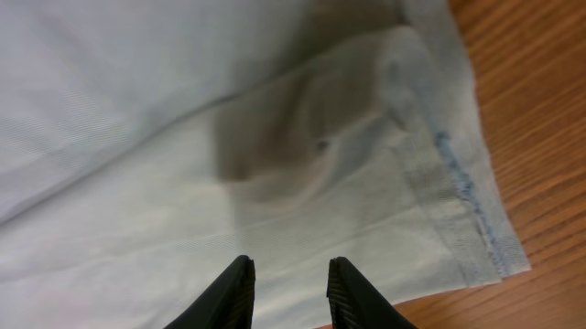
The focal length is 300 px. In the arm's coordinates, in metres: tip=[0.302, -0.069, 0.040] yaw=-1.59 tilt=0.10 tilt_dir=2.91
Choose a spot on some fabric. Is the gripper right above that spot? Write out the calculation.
Fabric: at (324, 167)
Where the gripper would land: (293, 184)
Error right in the picture ≈ 0.014 m
Error up in the picture ≈ 0.009 m
Picture right, in the arm's axes = (cos(yaw), sin(yaw)) = (cos(-1.59), sin(-1.59)) = (-0.019, -1.000)
Picture up, in the arm's axes = (-sin(yaw), cos(yaw)) = (1.000, -0.019)
Move = error right × picture right + error up × picture up = 0.014 × (-0.019, -1.000) + 0.009 × (1.000, -0.019) = (0.009, -0.014) m
New position = tip + move = (0.302, -0.069) + (0.009, -0.014) = (0.311, -0.083) m
Distance to move = √(0.009² + (-0.014)²) = 0.017 m
Lined up (within 0.02 m)? 0.017 < 0.02, so yes
